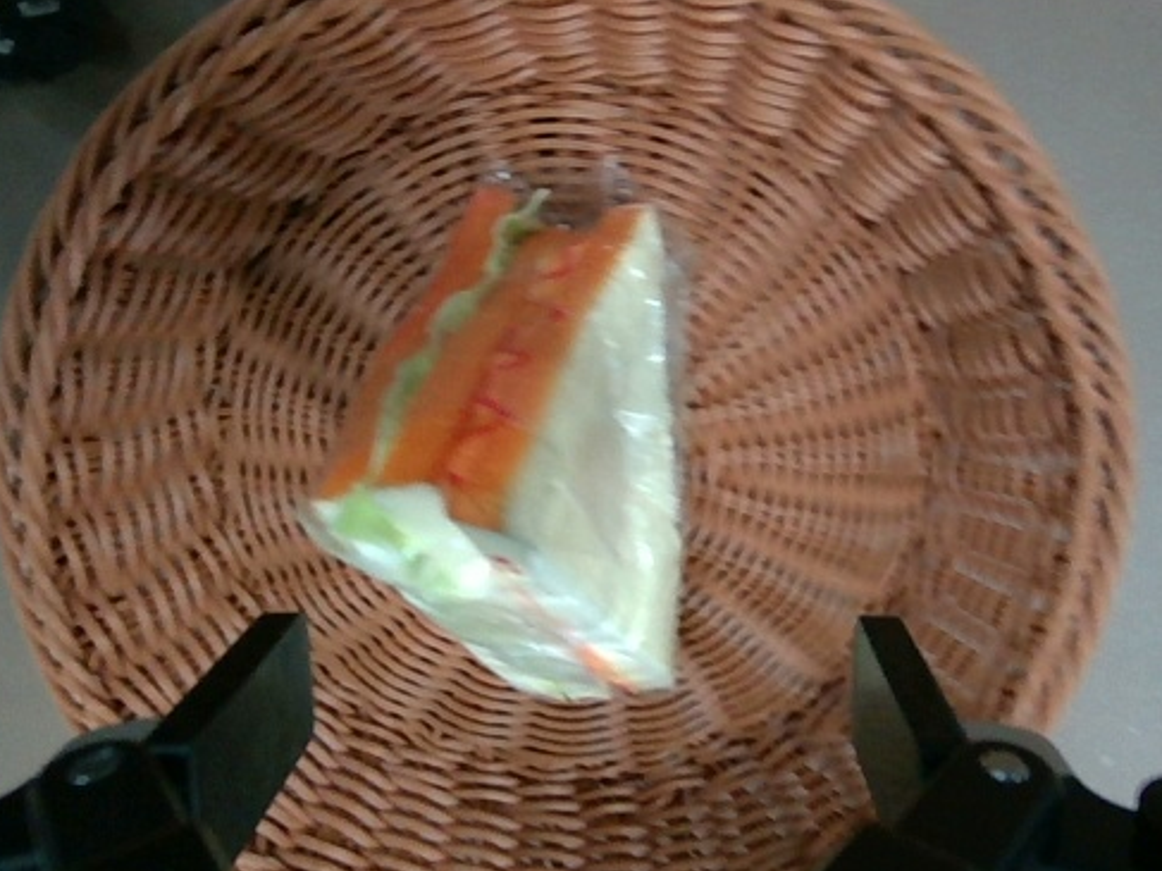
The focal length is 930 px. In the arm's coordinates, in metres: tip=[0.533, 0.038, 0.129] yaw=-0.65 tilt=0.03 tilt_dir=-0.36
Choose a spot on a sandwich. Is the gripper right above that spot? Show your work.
Sandwich: pixel (528, 442)
Going straight down, the gripper lands at: (593, 580)
Error right in the image: about -0.010 m
Error up in the image: about 0.034 m
Image right, in the arm's axes = (cos(yaw), sin(yaw)) = (cos(-0.65), sin(-0.65)) = (0.796, -0.605)
Image up, in the arm's axes = (-sin(yaw), cos(yaw)) = (0.605, 0.796)
Move = error right * image right + error up * image up = -0.010 * (0.796, -0.605) + 0.034 * (0.605, 0.796) = (0.013, 0.033) m
Goal = tip + move = (0.533, 0.038) + (0.013, 0.033) = (0.546, 0.071) m
Length of the move = sqrt(0.013^2 + 0.033^2) = 0.035 m
Lined up (within 0.02 m)? 0.035 >= 0.02, so no
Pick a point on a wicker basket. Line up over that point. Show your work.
Wicker basket: pixel (915, 349)
Going straight down, the gripper lands at: (593, 580)
Error right in the image: about 0.092 m
Error up in the image: about 0.029 m
Image right, in the arm's axes = (cos(yaw), sin(yaw)) = (cos(-0.65), sin(-0.65)) = (0.796, -0.605)
Image up, in the arm's axes = (-sin(yaw), cos(yaw)) = (0.605, 0.796)
Move = error right * image right + error up * image up = 0.092 * (0.796, -0.605) + 0.029 * (0.605, 0.796) = (0.091, -0.033) m
Goal = tip + move = (0.533, 0.038) + (0.091, -0.033) = (0.624, 0.005) m
Length of the move = sqrt(0.091^2 + (-0.033)^2) = 0.097 m
Lined up before the move (within 0.02 m)? 0.097 >= 0.02, so no
